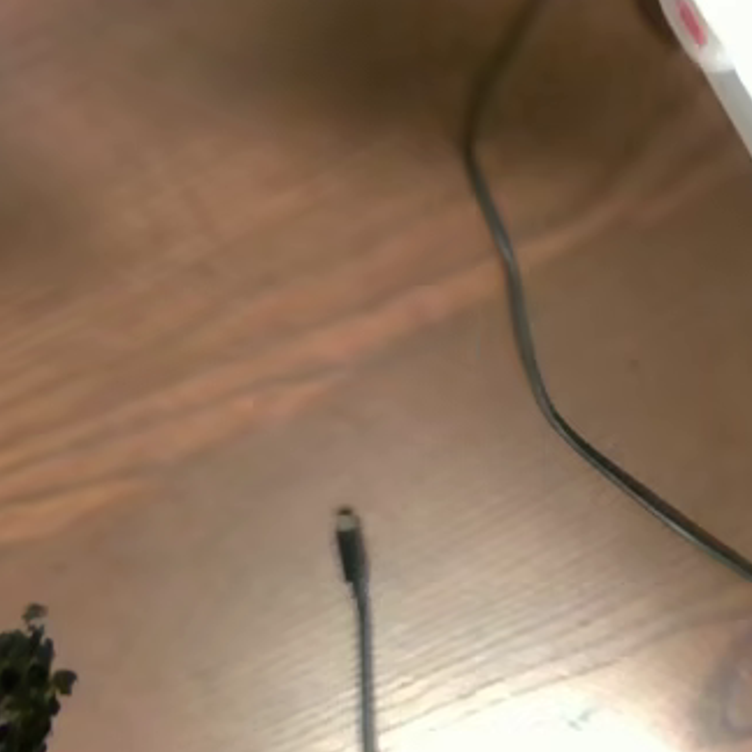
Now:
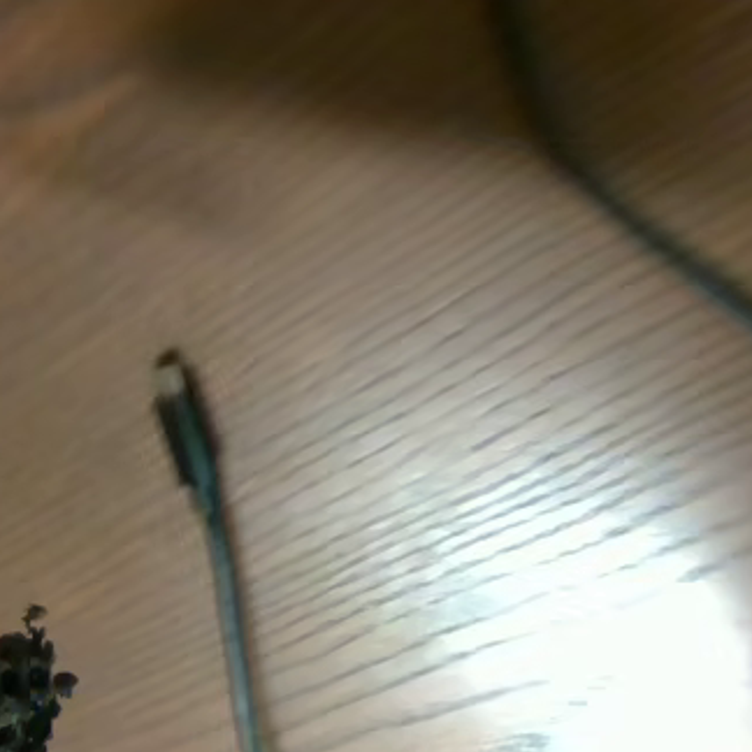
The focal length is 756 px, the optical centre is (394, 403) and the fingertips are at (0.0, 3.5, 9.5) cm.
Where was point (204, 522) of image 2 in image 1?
[355, 607]
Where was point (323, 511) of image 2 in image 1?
[421, 604]
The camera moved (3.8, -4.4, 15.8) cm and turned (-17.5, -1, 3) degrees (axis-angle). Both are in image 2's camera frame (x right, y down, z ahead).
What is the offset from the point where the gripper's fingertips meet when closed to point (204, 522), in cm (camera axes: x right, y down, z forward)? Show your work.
Same point in image 1: (355, 607)
Lens distortion: small
With the camera's turn undone = (355, 607) rotated by (17.5, 1, -3) degrees = (374, 373)
Shift in x = 374 - 204 = 170 px
Pixels from centre = 374 - 394 = -20 px
Depth = (focal length * move right - pixels from centre * move ahead) / shift = (756 * 3.8 - (-20) * 15.8) / 170 = (2872.8 - (-316)) / 170 = 3188.8 / 170 = 18.8 cm
Right of the camera = (x - centre x) * depth / focal length = (204 - 394) * 18.8 / 756 = -4.7 cm
Down from the camera = (y - centre y) * depth / focal length = (522 - 403) * 18.8 / 756 = 3.0 cm
Offset = (right, down, depth) - fingertips = (-4.7, 3.0, 18.8) - (0.0, 3.5, 9.5) = (-4.7, -0.5, 9.3) cm
Between the fingers? no
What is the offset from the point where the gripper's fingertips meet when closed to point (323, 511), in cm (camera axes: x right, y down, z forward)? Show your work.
Same point in image 1: (421, 604)
Lens distortion: small
With the camera's turn undone = (421, 604) rotated by (17.5, 1, -3) degrees = (437, 367)
Shift in y = 367 - 511 = -144 px
Pixels from centre = 367 - 403 = -36 px
Depth = (focal length * move down - pixels from centre * move ahead) / shift = (756 * (-4.4) - (-36) * 15.8) / (-144) = (-3326.4 - (-568.8)) / (-144) = -2757.6 / (-144) = 19.1 cm
Right of the camera = (x - centre x) * depth / focal length = (323 - 394) * 19.1 / 756 = -1.8 cm
Down from the camera = (y - centre y) * depth / focal length = (511 - 403) * 19.1 / 756 = 2.7 cm
Offset = (right, down, depth) - fingertips = (-1.8, 2.7, 19.1) - (0.0, 3.5, 9.5) = (-1.8, -0.8, 9.6) cm
Between the fingers? no
